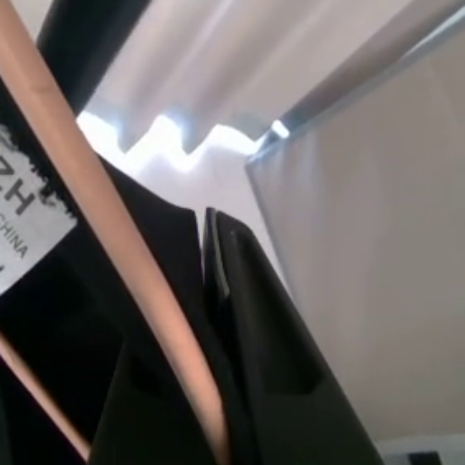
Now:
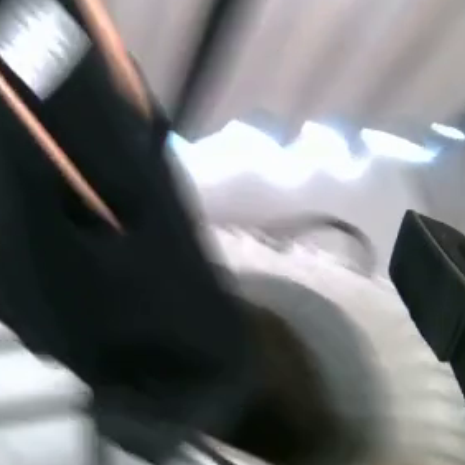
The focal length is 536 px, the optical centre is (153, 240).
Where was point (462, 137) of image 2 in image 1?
[286, 136]
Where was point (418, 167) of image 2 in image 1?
[248, 162]
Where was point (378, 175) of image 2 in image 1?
[212, 170]
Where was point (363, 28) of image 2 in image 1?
[202, 27]
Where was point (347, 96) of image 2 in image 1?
[184, 92]
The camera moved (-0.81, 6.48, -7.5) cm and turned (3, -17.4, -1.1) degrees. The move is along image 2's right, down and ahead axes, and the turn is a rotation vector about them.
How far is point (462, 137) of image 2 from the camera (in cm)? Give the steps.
Same point in image 1: (286, 136)
Lens distortion: too large to triangulate
Estimated depth ≈ 135.3 cm
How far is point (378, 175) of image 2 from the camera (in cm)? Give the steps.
Same point in image 1: (212, 170)
Lens distortion: small
With the camera's turn undone = (212, 170) rotated by (-3, 17.4, 1.1) degrees = (388, 197)
Disparity in y = 197 − 175 = 22 px
Pixels from centre = 197 − 240 = -43 px
Depth = (focal length × move down − pixels from centre × move ahead) ÷ disparity = (536 × 6.48 − (-43) × (-7.5)) ÷ 22 = (3473.28 − 322.5) ÷ 22 = 3150.78 ÷ 22 = 143.2 cm
